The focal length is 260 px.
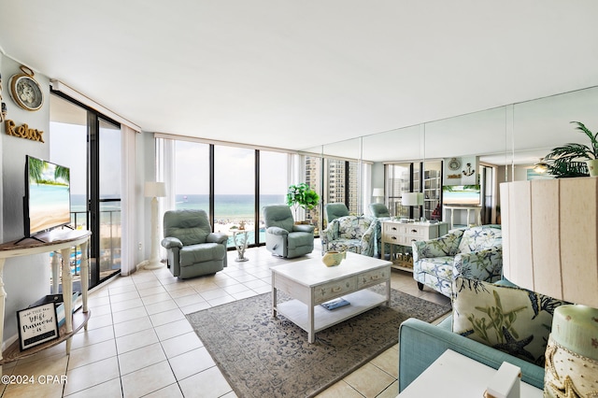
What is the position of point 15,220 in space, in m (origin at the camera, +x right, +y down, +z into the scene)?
(-2.38, 0.18, 2.21)

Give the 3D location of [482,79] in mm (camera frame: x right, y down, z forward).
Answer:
(1793, -1164, 2576)

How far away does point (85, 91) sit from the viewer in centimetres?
285

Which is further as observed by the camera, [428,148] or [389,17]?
[428,148]

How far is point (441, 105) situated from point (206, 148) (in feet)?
14.2

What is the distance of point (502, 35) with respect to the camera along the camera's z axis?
185 centimetres

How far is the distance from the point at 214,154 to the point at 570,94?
544 cm

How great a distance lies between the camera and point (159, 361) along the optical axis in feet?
6.66

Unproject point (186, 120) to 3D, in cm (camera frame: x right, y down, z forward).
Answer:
(-169, -119, 396)

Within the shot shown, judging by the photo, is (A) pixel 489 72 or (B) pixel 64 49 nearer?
(B) pixel 64 49

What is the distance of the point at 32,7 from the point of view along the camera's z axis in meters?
1.57

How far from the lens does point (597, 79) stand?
101 inches

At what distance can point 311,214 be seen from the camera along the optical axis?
681 centimetres

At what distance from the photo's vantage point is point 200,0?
153 cm

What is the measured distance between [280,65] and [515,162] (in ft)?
11.2

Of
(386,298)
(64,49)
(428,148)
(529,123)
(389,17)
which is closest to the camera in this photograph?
(389,17)

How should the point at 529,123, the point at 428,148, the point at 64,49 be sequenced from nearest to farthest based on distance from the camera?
the point at 64,49
the point at 529,123
the point at 428,148

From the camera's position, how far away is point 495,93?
9.61ft

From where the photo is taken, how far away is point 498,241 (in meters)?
2.82

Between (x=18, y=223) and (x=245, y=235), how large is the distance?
318cm

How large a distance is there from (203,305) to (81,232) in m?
1.40

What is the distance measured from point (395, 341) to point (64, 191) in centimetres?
331

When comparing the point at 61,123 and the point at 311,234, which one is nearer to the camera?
the point at 61,123
